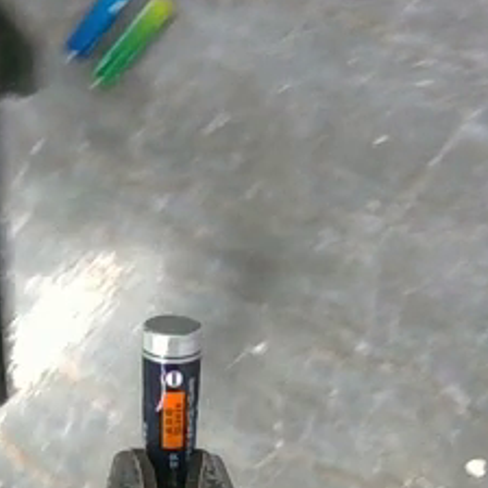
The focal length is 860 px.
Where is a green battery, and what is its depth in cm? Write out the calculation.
Location: (157, 14)
Edges: (95, 86), (168, 0)
Size in pixels = √((168 - 95)² + (86 - 0)²) = 113 px
Real size ≈ 4.6 cm
Depth = focal length · real size / size in pixels = 860 · 4.6 / 113 = 35.0 cm
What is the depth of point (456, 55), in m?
0.335
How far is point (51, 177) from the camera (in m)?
0.365
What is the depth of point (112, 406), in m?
0.364
